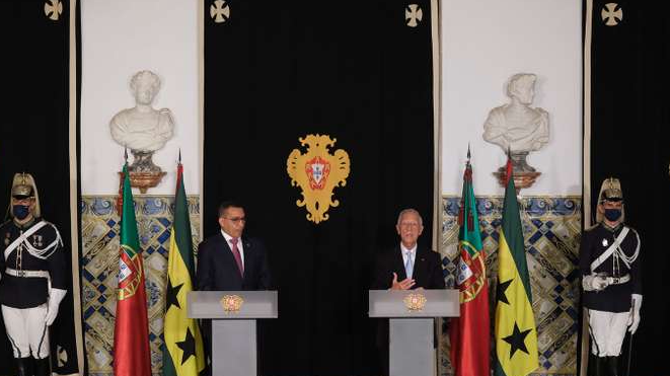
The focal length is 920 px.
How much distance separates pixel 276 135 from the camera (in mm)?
7698

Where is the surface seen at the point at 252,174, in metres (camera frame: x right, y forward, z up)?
(-0.69, 7.67, 0.11)

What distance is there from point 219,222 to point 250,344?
1878mm

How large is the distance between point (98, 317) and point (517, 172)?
12.3 ft

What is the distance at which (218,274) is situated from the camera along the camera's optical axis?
6584 millimetres

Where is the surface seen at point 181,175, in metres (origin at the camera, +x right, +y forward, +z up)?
(-1.23, 7.39, 0.10)

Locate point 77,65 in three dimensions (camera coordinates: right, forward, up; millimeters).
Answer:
(-2154, 7715, 1025)

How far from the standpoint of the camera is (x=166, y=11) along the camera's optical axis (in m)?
7.80

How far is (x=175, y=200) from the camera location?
7.34 meters

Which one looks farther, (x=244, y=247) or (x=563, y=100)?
(x=563, y=100)

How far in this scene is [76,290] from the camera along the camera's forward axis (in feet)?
25.1

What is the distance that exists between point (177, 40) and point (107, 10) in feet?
2.09

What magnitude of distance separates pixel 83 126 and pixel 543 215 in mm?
3969

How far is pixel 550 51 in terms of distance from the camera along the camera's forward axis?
789 cm

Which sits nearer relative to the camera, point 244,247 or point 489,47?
point 244,247

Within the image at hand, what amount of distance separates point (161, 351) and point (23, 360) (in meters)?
1.13

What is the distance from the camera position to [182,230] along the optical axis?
23.9ft

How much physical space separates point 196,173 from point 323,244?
123cm

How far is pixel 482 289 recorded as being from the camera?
288 inches

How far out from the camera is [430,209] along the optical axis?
771 cm
